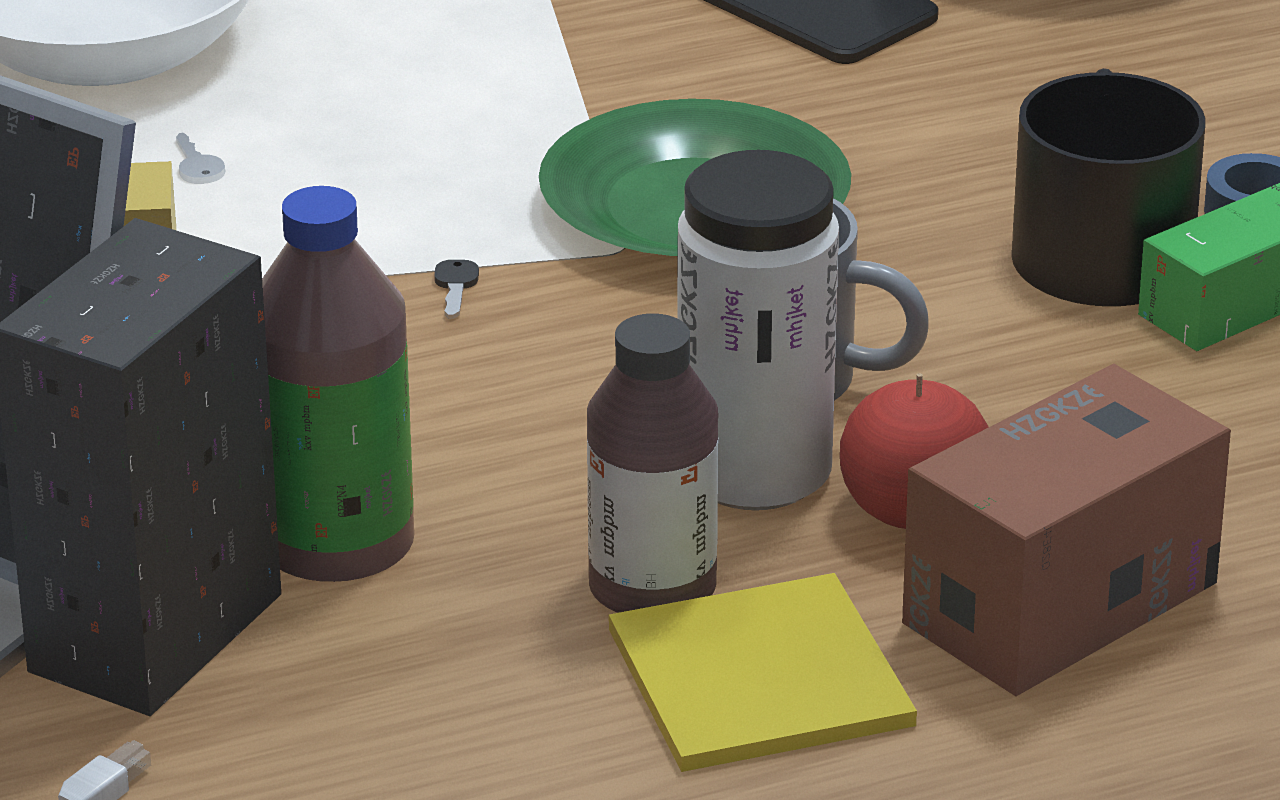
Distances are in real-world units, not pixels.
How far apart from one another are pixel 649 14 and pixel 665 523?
1.728ft

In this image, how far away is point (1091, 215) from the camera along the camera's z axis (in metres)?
1.882

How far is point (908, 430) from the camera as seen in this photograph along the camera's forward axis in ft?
5.655

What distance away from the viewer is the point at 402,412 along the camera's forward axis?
1.708 meters

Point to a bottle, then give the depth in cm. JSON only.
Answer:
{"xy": [336, 396], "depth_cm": 167.8}

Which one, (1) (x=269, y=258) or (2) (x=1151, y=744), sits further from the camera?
(1) (x=269, y=258)

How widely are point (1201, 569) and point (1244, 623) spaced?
0.029 metres

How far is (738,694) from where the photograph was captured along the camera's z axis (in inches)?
65.01

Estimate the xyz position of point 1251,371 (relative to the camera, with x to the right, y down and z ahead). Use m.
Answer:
(0.274, -0.013, 1.861)

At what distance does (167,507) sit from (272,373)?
3.47 inches

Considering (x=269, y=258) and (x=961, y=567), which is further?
(x=269, y=258)

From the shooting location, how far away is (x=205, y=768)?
1.625 metres

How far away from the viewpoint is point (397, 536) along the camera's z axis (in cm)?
173.4

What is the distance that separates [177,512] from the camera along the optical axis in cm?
162.6

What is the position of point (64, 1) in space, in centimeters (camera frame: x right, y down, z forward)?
(-29.7, -20.6, 214.5)

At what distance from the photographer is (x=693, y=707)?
164.4 cm

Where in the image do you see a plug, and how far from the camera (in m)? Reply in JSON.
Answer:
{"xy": [107, 774], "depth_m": 1.602}

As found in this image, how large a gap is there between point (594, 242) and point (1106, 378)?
1.077 feet
